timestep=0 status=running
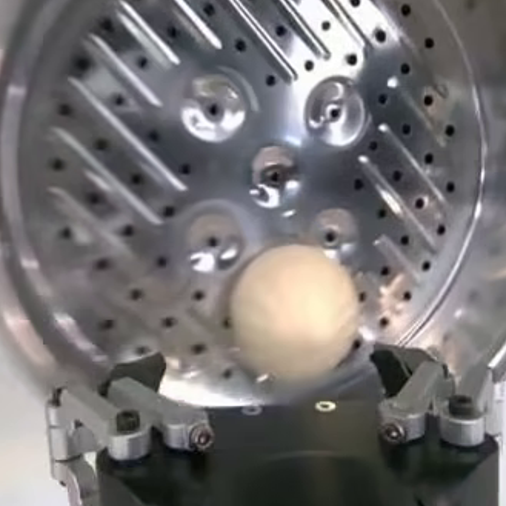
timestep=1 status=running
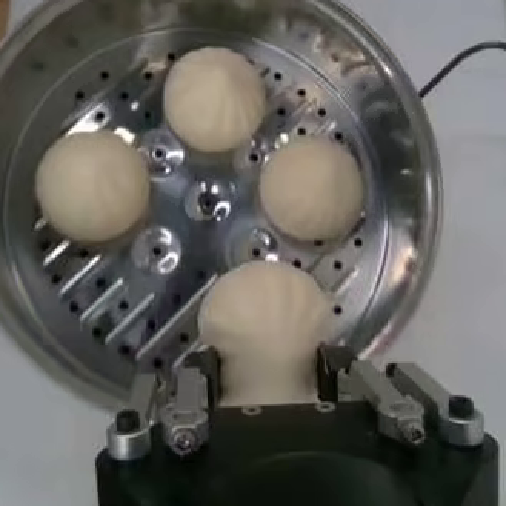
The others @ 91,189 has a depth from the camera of 323 mm.
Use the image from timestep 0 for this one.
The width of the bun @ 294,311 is 72 mm.
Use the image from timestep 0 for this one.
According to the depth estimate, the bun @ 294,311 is 270 mm from the camera.
